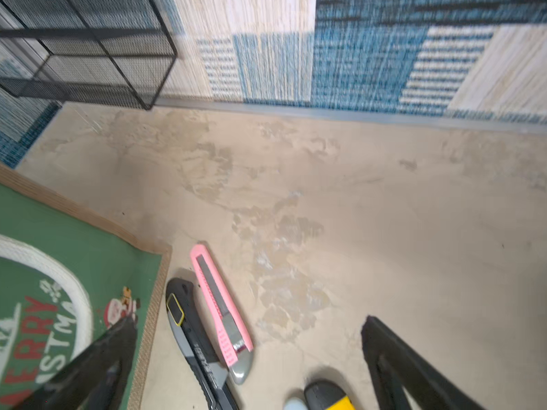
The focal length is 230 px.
how far apart pixel [239, 40] and pixel [37, 18]
[1] 410 mm
[2] 270 mm
1
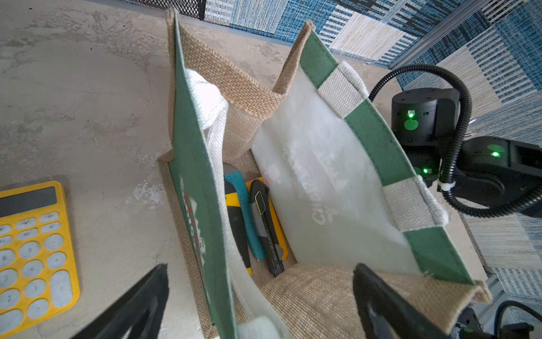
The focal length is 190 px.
how far apart pixel [484, 173] and pixel [329, 103]
[1] 218 mm
[2] 319 mm
[3] 102 mm
[4] 149 mm
1
